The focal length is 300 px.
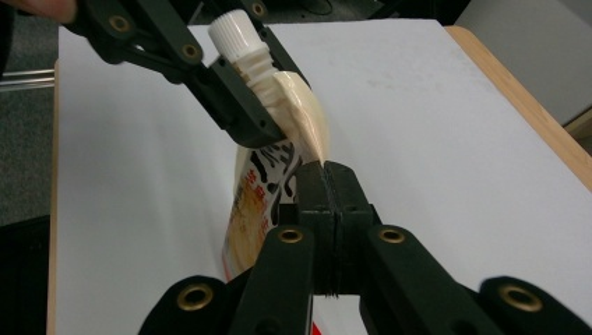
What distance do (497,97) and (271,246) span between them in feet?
1.436

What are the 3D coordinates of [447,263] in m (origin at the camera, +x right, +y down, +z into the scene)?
(0.127, 0.081, 0.253)

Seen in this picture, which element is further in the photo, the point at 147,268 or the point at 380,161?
the point at 380,161

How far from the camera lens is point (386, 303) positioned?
0.063 m

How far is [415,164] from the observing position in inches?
12.03

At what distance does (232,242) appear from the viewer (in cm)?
18.0

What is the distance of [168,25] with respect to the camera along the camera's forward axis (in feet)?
0.341

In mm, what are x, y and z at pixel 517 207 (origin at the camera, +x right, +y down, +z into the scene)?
(221, 40, 299)

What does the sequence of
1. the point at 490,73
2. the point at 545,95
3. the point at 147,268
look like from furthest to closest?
the point at 545,95 > the point at 490,73 > the point at 147,268

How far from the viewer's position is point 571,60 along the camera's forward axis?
44.47 inches

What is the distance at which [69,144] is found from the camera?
24.9cm

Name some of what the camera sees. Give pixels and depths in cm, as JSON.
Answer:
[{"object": "cap", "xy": [233, 32], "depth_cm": 11.6}]

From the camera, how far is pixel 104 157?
24.8 centimetres

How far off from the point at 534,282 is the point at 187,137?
32.7 centimetres

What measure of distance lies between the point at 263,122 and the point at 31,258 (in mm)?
361

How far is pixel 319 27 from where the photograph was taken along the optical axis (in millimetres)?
404

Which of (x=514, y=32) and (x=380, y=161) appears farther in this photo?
(x=514, y=32)

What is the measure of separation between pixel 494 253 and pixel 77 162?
362 mm
